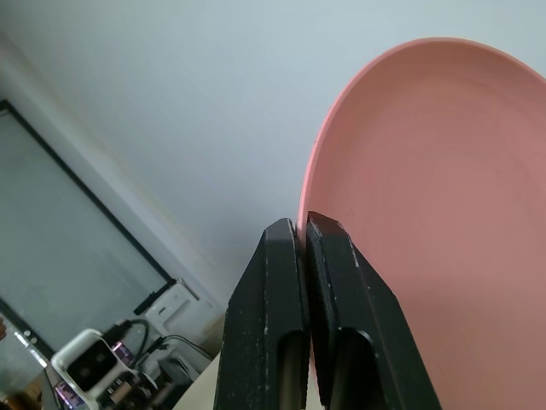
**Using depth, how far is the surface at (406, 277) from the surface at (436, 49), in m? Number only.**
0.091

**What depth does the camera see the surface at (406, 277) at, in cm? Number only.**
12.7

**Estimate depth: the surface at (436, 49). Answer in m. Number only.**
0.134

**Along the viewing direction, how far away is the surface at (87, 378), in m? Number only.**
0.317

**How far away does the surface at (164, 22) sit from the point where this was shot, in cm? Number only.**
85.6

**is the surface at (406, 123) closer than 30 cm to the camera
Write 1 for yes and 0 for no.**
1

